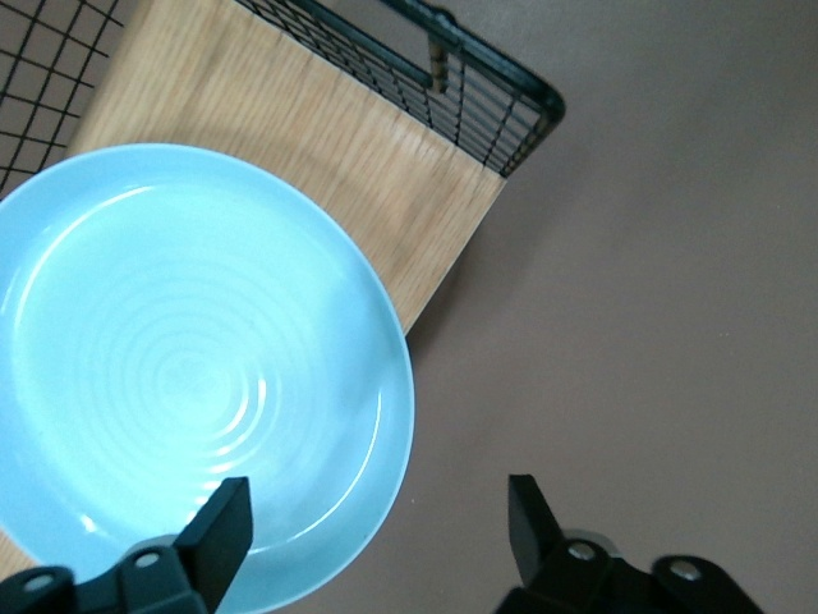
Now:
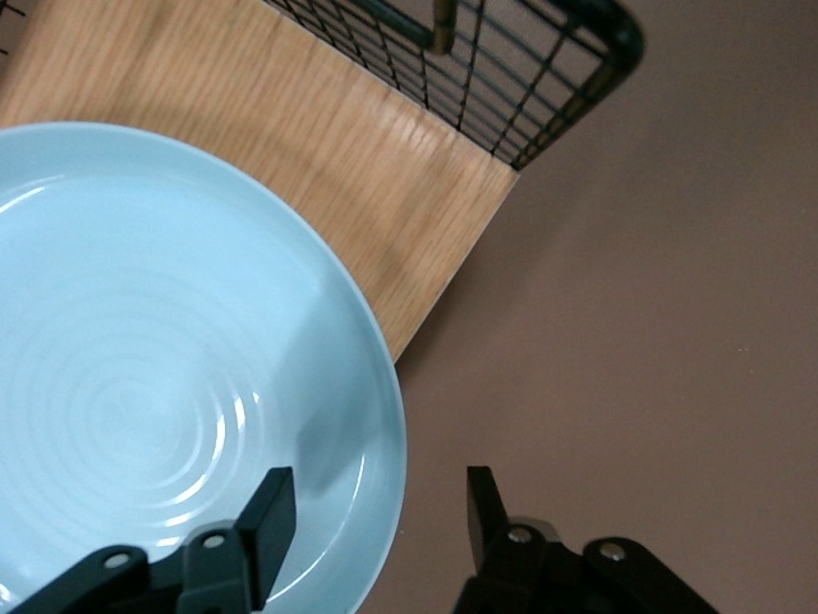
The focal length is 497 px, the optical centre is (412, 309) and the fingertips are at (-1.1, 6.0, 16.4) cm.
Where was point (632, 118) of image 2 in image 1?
[621, 123]
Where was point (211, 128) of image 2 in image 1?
[255, 144]
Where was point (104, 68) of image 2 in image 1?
[169, 97]
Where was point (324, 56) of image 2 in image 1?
[346, 86]
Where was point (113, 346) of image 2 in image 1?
[174, 322]
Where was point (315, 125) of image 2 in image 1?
[339, 142]
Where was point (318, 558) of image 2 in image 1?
[342, 498]
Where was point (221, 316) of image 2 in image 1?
[263, 297]
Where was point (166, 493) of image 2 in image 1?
[218, 443]
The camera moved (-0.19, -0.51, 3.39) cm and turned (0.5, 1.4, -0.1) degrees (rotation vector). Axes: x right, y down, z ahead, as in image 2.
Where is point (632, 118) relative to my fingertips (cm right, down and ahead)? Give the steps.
Same point in image 1: (621, 123)
Lens distortion: small
Corrected for the turn = (621, 123) rotated by (-0.5, -1.4, 0.1) degrees = (607, 130)
Parallax in x = 607 - 632 = -25 px
Pixels from centre = 607 - 412 = 195 px
Depth = (focal length * move right - pixels from centre * move ahead) / parallax = (497 * (-0.19) - 195 * 3.39) / (-25) = (-94.43 - 661.05) / (-25) = -755.48 / (-25) = 30.2 cm
Right of the camera ≈ 13.5 cm
Down from the camera ≈ -11.7 cm
Offset = (right, down, depth) - fingertips = (13.5, -11.7, 30.2) - (-1.1, 6.0, 16.4) = (14.6, -17.7, 13.8) cm
Between the fingers? no
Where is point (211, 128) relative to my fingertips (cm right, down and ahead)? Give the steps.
Same point in image 1: (255, 144)
Lens distortion: small
Corrected for the turn = (255, 144) rotated by (-0.5, -1.4, 0.1) degrees = (242, 147)
Parallax in x = 242 - 211 = 31 px
Pixels from centre = 242 - 412 = -170 px
Depth = (focal length * move right - pixels from centre * move ahead) / parallax = (497 * (-0.19) - (-170) * 3.39) / 31 = (-94.43 - (-576.3)) / 31 = 481.87 / 31 = 15.5 cm
Right of the camera = (x - centre x) * depth / focal length = (211 - 412) * 15.5 / 497 = -6.3 cm
Down from the camera = (y - centre y) * depth / focal length = (128 - 309) * 15.5 / 497 = -5.6 cm
Offset = (right, down, depth) - fingertips = (-6.3, -5.6, 15.5) - (-1.1, 6.0, 16.4) = (-5.2, -11.6, -0.9) cm
Between the fingers? no
